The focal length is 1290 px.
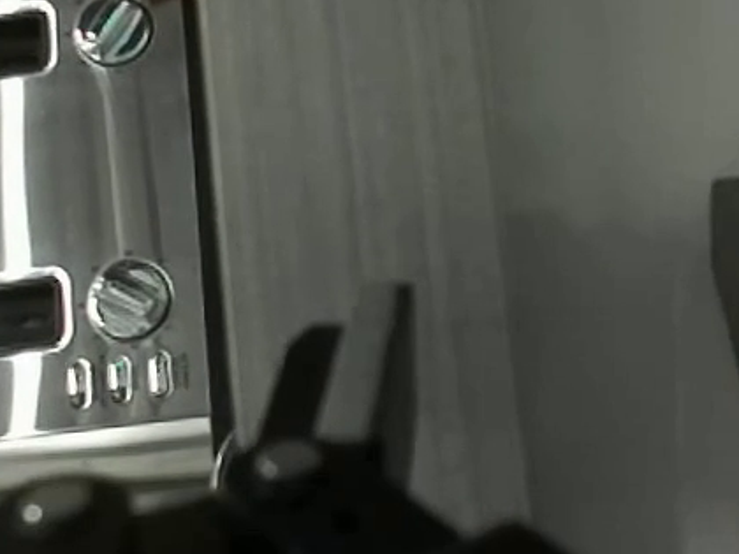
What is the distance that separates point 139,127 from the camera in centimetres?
56.0

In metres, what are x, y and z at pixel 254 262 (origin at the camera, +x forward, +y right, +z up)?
(0.171, -0.015, 0.002)

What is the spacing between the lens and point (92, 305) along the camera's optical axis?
0.544m

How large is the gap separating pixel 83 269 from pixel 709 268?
386mm

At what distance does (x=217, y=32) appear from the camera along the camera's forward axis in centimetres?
17.2

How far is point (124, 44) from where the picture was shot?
55.9cm

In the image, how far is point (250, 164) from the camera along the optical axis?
0.171 meters

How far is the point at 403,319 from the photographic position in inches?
5.76

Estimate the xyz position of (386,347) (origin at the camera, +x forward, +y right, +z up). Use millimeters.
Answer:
(139, 2, -7)

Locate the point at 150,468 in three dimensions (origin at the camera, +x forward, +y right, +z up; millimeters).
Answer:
(552, -89, -78)

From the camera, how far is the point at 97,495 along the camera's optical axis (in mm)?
113

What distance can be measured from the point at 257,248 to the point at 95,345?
0.386 metres

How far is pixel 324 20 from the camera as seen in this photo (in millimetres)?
172

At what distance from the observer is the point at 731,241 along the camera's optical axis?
19.6 cm
